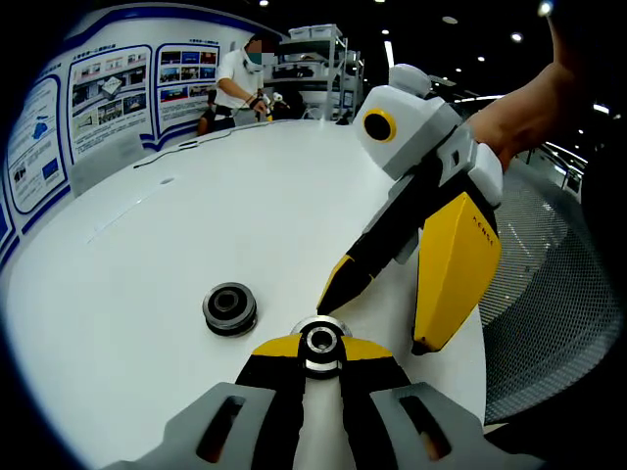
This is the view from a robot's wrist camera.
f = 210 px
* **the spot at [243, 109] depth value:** 50.5 in
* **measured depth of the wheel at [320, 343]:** 5.0 in
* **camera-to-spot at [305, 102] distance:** 86.7 in
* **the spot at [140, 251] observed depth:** 7.8 in
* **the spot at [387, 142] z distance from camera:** 5.3 in
